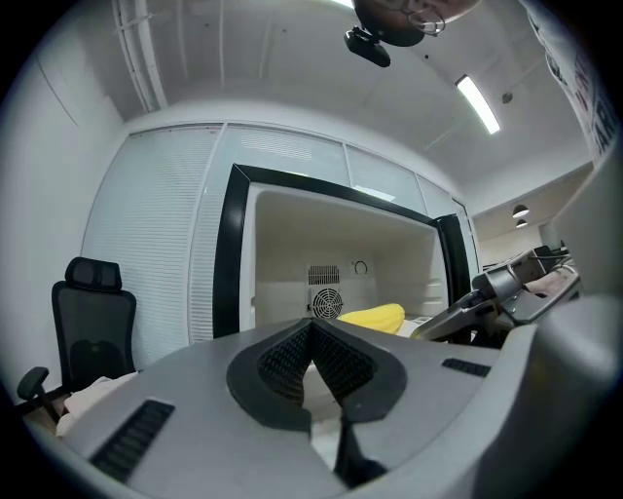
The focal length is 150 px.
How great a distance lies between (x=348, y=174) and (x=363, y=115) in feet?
3.686

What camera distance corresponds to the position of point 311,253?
1.150 ft

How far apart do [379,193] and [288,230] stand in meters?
1.215

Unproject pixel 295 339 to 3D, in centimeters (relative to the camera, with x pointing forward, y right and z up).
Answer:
(8.4, -1.0, -5.8)

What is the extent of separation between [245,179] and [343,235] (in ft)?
0.609

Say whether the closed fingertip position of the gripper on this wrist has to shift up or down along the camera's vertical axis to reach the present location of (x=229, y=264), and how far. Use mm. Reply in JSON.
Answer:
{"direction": "up", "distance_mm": 41}

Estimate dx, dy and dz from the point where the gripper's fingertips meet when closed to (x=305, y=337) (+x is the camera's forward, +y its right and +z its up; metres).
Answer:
(-0.016, -0.012, -0.010)

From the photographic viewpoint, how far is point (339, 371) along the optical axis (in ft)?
0.244

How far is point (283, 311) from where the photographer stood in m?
0.296

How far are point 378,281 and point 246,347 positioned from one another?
0.405 m

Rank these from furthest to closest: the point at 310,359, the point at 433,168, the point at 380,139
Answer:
the point at 433,168
the point at 380,139
the point at 310,359

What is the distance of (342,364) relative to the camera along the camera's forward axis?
7.3 cm

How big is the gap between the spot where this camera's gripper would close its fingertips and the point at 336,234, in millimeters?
169

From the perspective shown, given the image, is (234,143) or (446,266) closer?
(446,266)

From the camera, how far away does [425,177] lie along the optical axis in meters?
1.579

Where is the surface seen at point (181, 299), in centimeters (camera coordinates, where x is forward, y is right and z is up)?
(60.8, -69.3, -27.4)

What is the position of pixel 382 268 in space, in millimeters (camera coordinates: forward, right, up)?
(388, 199, -57)

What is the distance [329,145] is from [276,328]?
141.1 cm

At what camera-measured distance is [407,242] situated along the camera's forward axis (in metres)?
0.305

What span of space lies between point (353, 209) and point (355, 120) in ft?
6.365

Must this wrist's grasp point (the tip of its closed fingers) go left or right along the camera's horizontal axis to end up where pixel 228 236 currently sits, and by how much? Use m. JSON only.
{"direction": "left", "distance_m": 0.075}

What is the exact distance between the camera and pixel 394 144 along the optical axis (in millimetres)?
1513

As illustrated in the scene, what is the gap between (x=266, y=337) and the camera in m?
0.076

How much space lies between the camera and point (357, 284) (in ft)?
1.265

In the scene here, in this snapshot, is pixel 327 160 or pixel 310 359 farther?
pixel 327 160

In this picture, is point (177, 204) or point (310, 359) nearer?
point (310, 359)

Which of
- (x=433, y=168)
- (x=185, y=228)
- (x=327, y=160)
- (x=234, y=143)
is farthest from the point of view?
(x=433, y=168)
